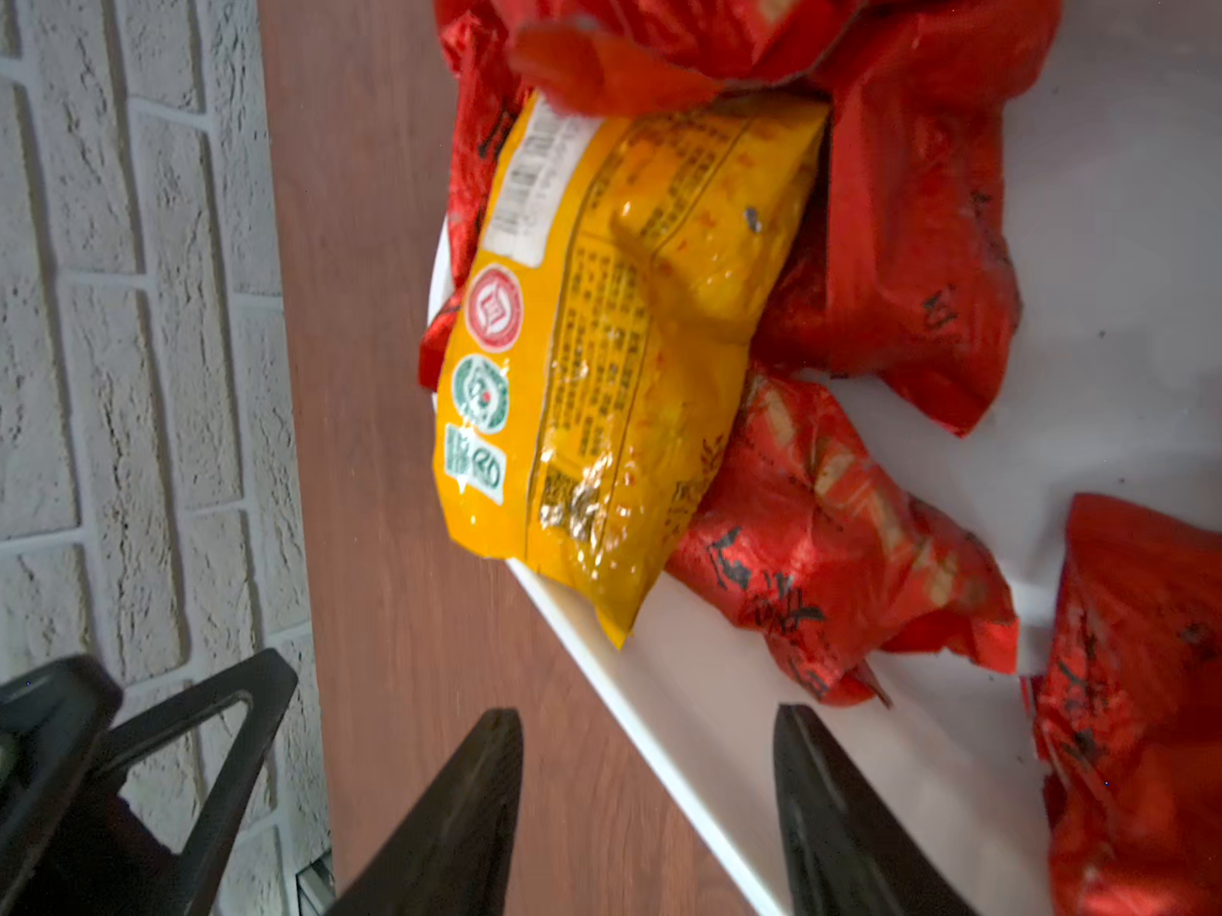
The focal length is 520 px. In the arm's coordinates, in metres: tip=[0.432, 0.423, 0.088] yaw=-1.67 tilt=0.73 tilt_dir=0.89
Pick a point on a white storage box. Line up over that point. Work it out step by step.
White storage box: at (1214, 127)
Where the gripper would land: (803, 615)
Offset right in the image: about 0.075 m
Offset up in the image: about 0.105 m
Image right, in the arm's axes = (cos(yaw), sin(yaw)) = (cos(-1.67), sin(-1.67)) = (-0.099, -0.995)
Image up, in the arm's axes = (-sin(yaw), cos(yaw)) = (0.995, -0.099)
Move = offset right * image right + offset up * image up = 0.075 * (-0.099, -0.995) + 0.105 * (0.995, -0.099) = (0.097, -0.085) m
Target = tip + move = (0.432, 0.423) + (0.097, -0.085) = (0.529, 0.338) m
Length of the move = sqrt(0.097^2 + (-0.085)^2) = 0.129 m
Already lined up (within 0.02 m)? 0.129 >= 0.02, so no
